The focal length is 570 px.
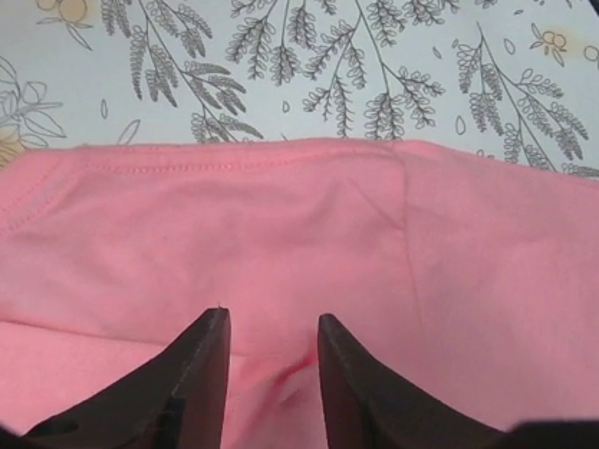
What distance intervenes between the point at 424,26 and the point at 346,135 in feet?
0.172

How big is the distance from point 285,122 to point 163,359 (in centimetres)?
12.3

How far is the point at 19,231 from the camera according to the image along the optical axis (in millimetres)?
197

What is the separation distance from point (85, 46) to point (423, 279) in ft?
0.498

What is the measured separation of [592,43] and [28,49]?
0.697 feet

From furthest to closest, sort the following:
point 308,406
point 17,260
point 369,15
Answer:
point 369,15 > point 17,260 > point 308,406

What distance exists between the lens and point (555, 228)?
0.669ft

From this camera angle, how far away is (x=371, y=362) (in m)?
0.105

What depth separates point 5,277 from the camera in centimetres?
19.4

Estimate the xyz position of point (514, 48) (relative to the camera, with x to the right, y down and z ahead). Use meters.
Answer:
(0.080, -0.066, 0.217)

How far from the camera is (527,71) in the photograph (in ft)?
0.706

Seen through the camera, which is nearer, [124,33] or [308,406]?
[308,406]

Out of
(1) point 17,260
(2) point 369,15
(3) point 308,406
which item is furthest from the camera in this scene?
(2) point 369,15

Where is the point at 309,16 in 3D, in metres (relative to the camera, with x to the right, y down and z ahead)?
(0.004, -0.078, 0.217)

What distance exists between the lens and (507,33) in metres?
0.218

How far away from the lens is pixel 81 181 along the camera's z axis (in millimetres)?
202

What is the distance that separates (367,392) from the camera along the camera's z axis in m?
0.089

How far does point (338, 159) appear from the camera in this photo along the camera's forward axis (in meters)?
0.206

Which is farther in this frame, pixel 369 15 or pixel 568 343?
pixel 369 15

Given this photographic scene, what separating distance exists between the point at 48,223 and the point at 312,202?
0.095 m

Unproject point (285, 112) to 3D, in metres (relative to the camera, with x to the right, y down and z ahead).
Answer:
(-0.005, -0.041, 0.209)

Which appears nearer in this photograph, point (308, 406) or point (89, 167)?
point (308, 406)
